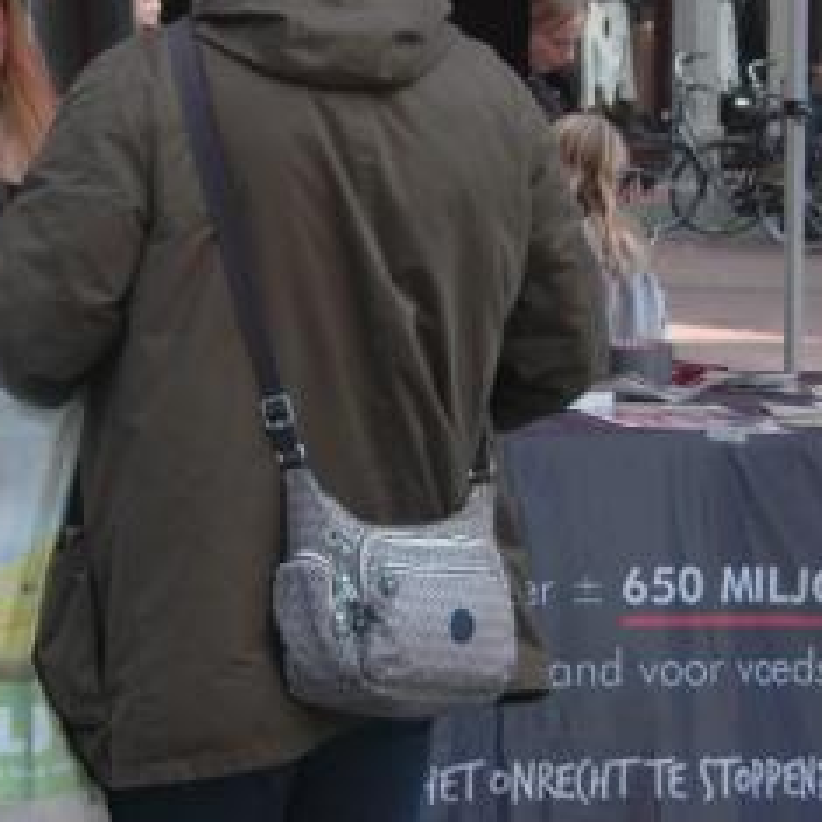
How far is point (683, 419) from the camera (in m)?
3.615
